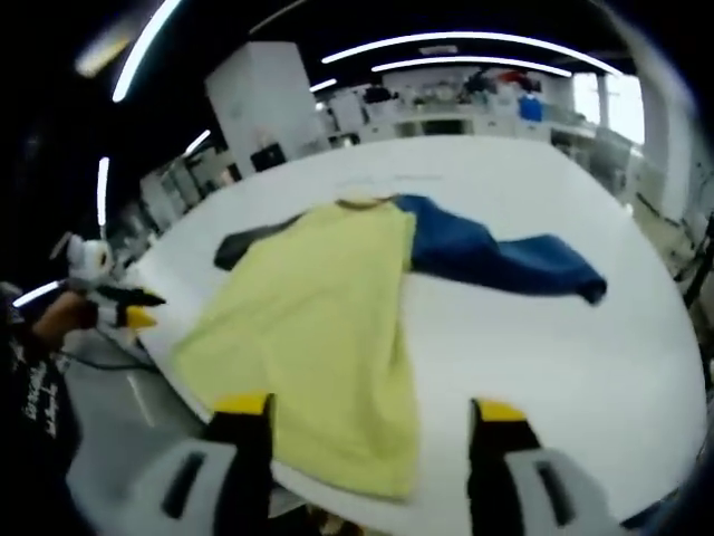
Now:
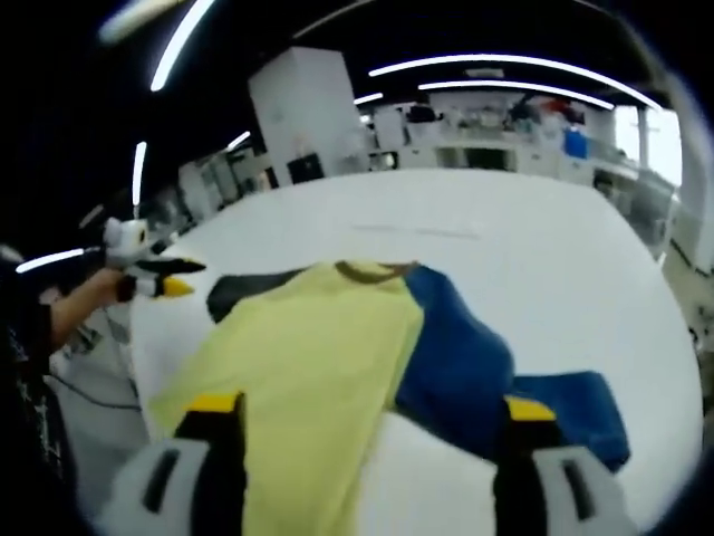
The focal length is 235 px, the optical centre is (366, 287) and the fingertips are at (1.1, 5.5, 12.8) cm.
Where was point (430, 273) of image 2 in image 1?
[413, 197]
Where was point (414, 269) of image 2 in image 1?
[399, 197]
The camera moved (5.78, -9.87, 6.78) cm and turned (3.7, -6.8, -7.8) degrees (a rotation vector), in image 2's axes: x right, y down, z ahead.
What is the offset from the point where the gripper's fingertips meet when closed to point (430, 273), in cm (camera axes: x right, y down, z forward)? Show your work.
Match in image 1: (413, 197)
Lens distortion: too large to triangulate
Depth by eye ≈ 30.1 cm
Right of the camera ≈ 8.5 cm
Down from the camera ≈ -1.9 cm
From the fingertips = (right, down, depth) - fingertips = (8.5, -1.9, 30.1) - (1.1, 5.5, 12.8) = (7.4, -7.4, 17.3) cm
Between the fingers? no
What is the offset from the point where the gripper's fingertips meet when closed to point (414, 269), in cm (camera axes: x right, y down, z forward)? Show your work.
Match in image 1: (399, 197)
Lens distortion: too large to triangulate
Depth by eye ≈ 31.7 cm
Right of the camera = (x - centre x) × depth / focal length = (414 - 366) × 31.7 / 235 = 6.5 cm
Down from the camera = (y - centre y) × depth / focal length = (269 - 287) × 31.7 / 235 = -2.4 cm
From the fingertips = (right, down, depth) - fingertips = (6.5, -2.4, 31.7) - (1.1, 5.5, 12.8) = (5.4, -7.9, 18.9) cm
Between the fingers? no
